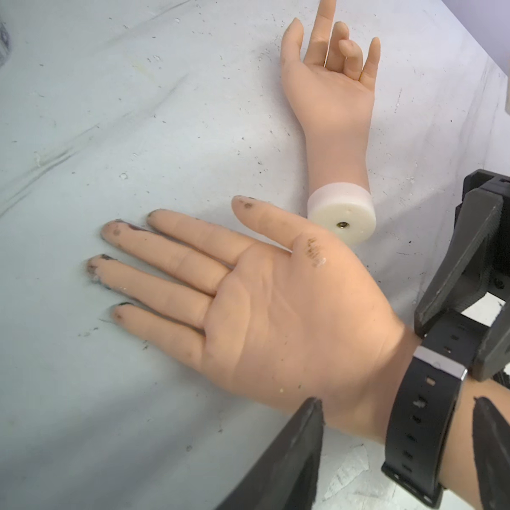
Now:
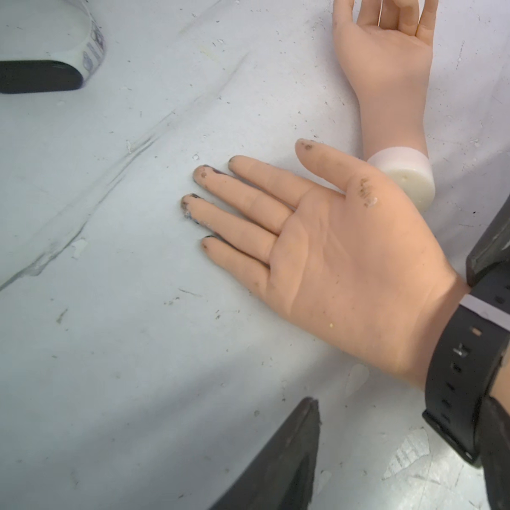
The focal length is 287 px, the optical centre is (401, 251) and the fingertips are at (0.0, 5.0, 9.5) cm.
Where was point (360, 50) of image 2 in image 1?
[307, 87]
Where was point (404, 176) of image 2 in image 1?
[348, 209]
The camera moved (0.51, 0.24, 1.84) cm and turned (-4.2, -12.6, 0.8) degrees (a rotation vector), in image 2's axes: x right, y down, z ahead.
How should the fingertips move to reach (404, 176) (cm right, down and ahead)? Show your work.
Same point in image 1: (348, 209)
Lens distortion: small, but non-square pixels can throw off triangulation
Depth ≈ 17.7 cm
Right of the camera ≈ 0.2 cm
Down from the camera ≈ -4.3 cm
Offset = (right, down, depth) − fingertips = (0.2, -4.3, 17.7) − (0.0, 5.0, 9.5) = (0.2, -9.3, 8.2) cm
Between the fingers? no
